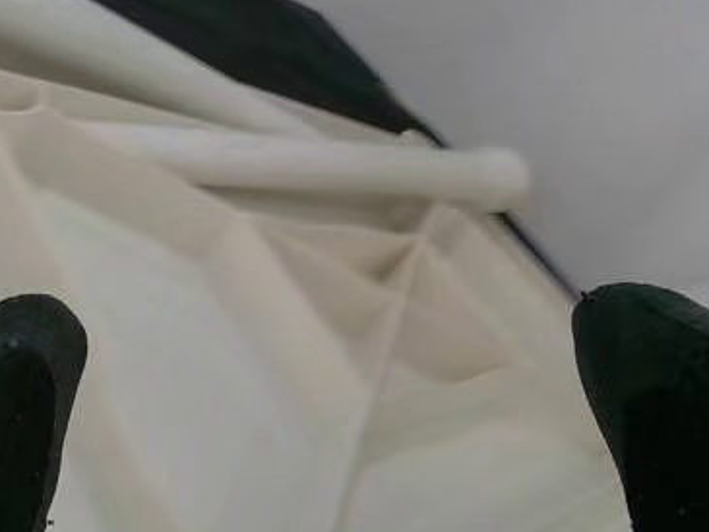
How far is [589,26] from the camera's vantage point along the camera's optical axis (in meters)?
0.84

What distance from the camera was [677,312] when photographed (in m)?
0.09

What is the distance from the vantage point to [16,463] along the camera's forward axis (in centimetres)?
7.6

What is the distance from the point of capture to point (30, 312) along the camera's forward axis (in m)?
0.09

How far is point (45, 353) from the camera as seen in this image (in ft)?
0.28

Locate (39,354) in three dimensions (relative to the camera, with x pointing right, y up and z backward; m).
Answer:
(-0.034, -0.010, -0.083)

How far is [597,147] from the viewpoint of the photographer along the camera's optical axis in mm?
844

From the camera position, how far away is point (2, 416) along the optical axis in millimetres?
73

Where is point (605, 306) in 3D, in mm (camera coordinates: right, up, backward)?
(30, -5, -101)

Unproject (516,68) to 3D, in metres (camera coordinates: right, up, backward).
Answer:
(0.170, 0.210, -0.860)

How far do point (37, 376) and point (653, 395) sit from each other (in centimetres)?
6.4

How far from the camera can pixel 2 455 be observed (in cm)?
7.3

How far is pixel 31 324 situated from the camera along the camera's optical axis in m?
0.09
